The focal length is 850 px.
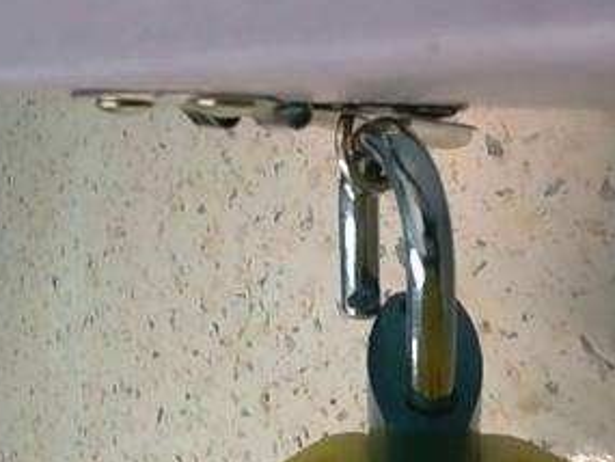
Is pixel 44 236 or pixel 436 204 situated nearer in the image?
pixel 436 204

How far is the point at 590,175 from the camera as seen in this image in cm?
11.2

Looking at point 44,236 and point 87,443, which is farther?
point 44,236

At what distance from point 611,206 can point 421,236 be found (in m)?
0.044

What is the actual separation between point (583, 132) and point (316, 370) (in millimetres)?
74

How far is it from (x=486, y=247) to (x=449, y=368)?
0.170 feet

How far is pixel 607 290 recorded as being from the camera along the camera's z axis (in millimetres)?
110

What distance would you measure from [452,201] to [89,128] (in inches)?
5.62

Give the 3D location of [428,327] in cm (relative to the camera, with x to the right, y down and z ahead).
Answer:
(1.1, 0.9, 7.8)

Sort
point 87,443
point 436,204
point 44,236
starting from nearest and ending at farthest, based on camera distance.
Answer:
1. point 436,204
2. point 87,443
3. point 44,236

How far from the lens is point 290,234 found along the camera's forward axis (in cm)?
16.9

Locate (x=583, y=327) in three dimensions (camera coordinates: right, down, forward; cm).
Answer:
(3.8, 1.3, 11.4)

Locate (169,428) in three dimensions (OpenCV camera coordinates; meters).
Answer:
(-0.032, 0.047, 0.211)

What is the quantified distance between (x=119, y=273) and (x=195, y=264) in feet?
0.133

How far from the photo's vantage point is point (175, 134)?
0.205 m

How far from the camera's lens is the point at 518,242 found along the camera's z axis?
122 mm

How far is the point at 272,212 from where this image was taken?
0.569 ft

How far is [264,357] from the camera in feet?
0.582

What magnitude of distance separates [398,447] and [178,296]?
13.3 centimetres

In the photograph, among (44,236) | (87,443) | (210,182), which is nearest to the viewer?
(210,182)

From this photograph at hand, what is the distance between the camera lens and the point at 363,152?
8.5 centimetres

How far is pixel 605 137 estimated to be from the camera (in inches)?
4.32
